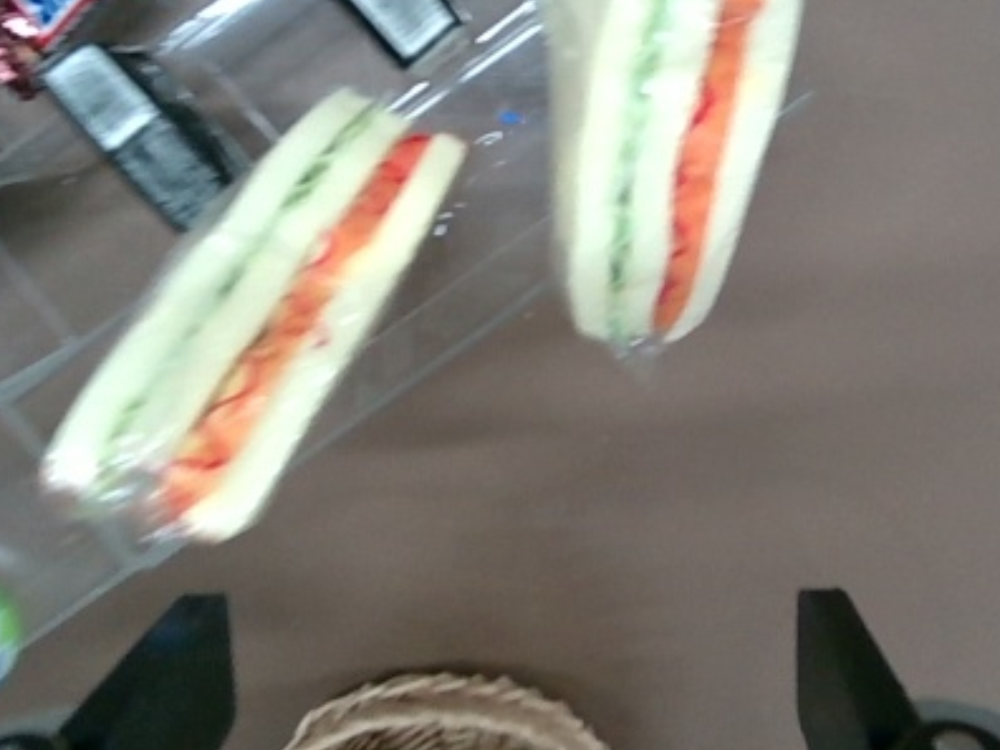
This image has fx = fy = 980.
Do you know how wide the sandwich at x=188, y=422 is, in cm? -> 5 cm
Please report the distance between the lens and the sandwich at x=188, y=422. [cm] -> 24 cm, roughly.
